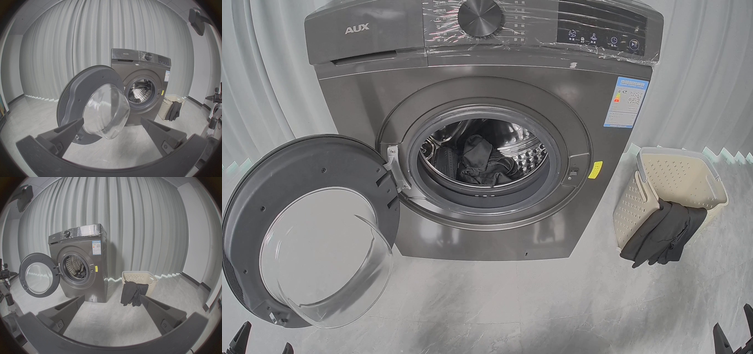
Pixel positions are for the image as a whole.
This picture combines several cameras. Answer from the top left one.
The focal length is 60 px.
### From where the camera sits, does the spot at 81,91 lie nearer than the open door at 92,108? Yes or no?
Yes.

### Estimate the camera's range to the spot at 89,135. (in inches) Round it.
9 inches.

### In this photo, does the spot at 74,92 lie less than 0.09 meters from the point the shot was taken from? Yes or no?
No.

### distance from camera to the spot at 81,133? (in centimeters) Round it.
20 centimeters.

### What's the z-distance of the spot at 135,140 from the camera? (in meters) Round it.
0.49 meters.

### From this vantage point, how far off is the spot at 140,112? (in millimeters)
591 millimeters.

